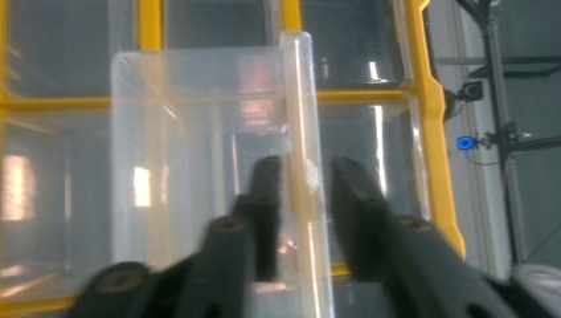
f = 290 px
Of point (488, 31) and point (27, 162), is the latter farther from the camera? True or false?
False
Let me know the depth of point (470, 27).
About 1.94 m from the camera.
Tell me how far it is between point (560, 176) and point (27, 162).
They're about 2.47 m apart.
What's the distance to point (304, 146) from the camera position?
0.09 m.
Can you tell if point (545, 117) is more than 2.7 m away from the camera? True or false?
False
